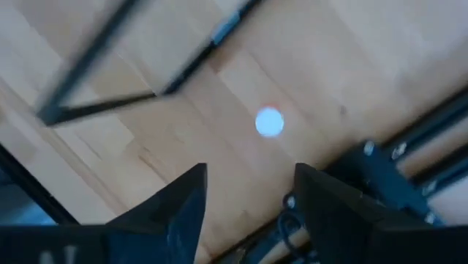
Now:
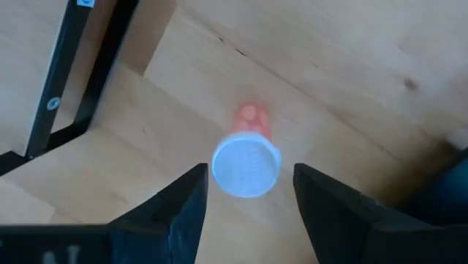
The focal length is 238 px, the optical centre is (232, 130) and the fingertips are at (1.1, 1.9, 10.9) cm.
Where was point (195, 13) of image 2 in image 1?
[255, 54]
